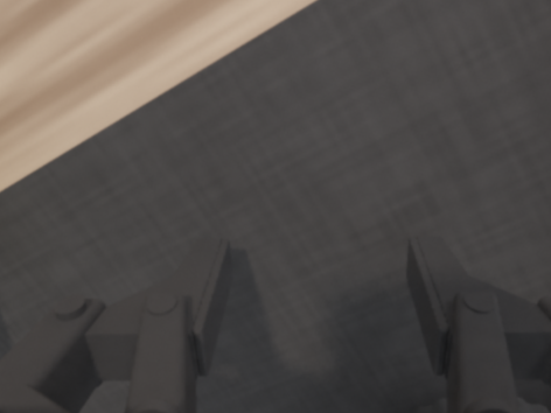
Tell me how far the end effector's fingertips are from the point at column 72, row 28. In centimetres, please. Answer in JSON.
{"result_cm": 7.1}
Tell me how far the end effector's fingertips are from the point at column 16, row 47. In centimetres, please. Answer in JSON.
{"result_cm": 7.9}
